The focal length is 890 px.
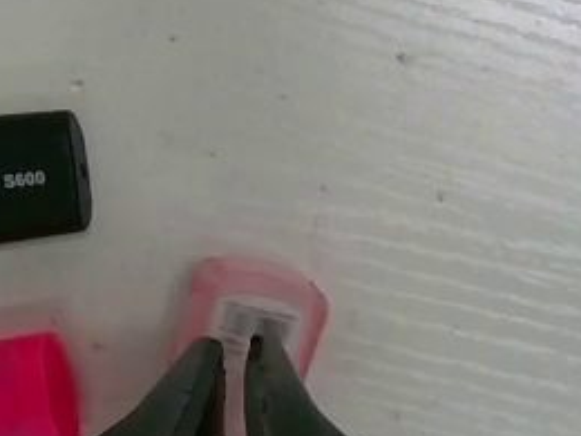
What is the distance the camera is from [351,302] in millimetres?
177

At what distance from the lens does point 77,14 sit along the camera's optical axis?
0.175 m

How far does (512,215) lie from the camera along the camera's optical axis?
0.572ft

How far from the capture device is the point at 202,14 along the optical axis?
6.86 inches

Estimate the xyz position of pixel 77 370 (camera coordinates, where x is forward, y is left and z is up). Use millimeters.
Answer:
(180, 44, -31)

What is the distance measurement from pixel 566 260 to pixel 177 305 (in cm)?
7.8

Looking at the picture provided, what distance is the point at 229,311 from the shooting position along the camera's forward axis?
177mm

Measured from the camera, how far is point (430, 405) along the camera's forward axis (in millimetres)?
177

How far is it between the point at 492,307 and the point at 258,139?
2.24 inches

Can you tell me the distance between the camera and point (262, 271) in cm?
17.7

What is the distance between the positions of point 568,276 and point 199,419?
97 mm

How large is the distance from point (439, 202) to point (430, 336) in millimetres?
27

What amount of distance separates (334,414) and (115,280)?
5.2 centimetres

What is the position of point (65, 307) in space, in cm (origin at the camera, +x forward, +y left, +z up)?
(17.9, 4.6, -1.8)

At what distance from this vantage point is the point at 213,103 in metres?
0.175

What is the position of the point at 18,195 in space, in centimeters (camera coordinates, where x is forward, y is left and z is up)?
(16.7, 5.2, 0.4)

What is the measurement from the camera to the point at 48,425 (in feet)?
0.547

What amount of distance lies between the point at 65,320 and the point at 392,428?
0.229ft
